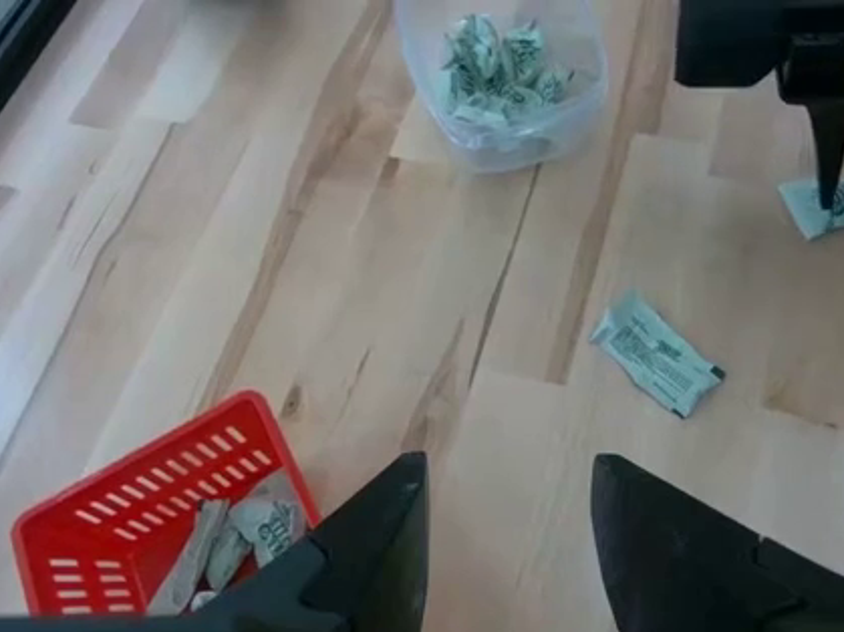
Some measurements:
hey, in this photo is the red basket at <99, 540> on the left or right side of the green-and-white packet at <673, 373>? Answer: Left
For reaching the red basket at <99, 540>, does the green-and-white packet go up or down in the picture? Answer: Down
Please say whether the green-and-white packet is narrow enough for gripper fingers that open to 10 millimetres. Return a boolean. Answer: False
